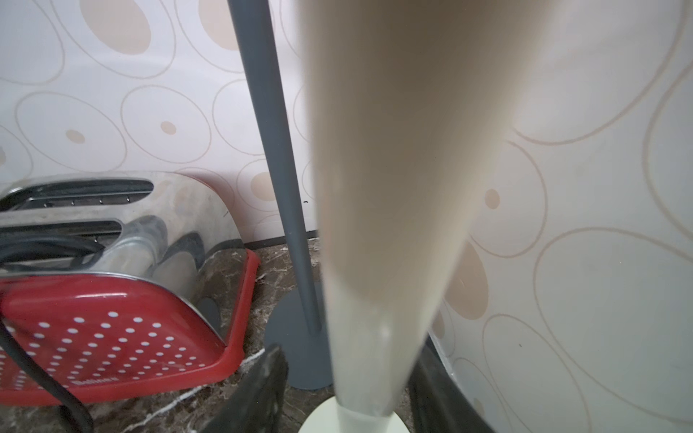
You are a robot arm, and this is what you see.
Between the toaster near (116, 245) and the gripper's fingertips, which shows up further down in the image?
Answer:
In the image, the gripper's fingertips appear further down.
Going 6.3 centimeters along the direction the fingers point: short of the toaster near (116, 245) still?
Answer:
yep
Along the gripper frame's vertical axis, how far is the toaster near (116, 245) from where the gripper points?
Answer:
It's 2.5 centimeters down in the gripper's frame.
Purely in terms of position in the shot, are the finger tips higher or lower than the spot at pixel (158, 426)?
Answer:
The finger tips are higher in the shot.
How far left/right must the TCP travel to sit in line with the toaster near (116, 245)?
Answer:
19.5 centimeters left, approximately.
